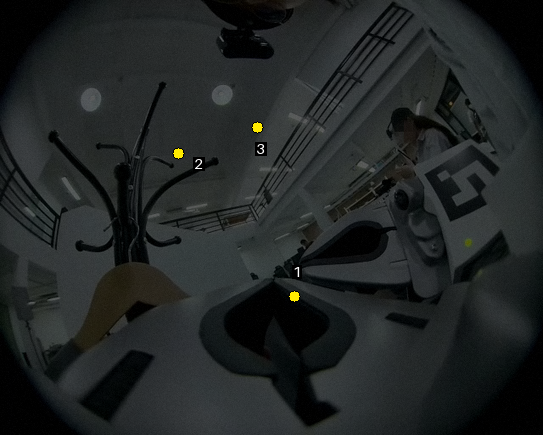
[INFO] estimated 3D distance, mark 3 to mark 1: 17.9 feet
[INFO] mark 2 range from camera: 12.1 feet
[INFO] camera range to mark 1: 0.2 feet
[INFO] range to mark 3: 14.0 feet
